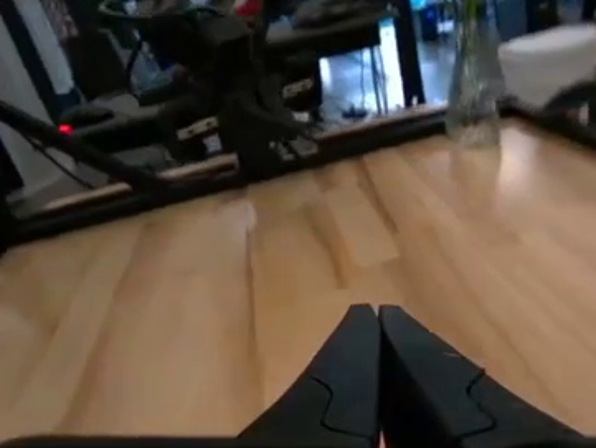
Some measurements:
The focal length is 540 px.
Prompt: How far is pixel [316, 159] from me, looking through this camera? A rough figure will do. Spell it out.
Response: Thirty inches

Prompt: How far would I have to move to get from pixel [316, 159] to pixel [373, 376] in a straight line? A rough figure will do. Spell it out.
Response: Twenty-seven inches

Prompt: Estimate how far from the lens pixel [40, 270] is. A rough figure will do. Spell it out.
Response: Twenty-five inches

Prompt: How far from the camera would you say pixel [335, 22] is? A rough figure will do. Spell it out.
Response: Forty-two inches

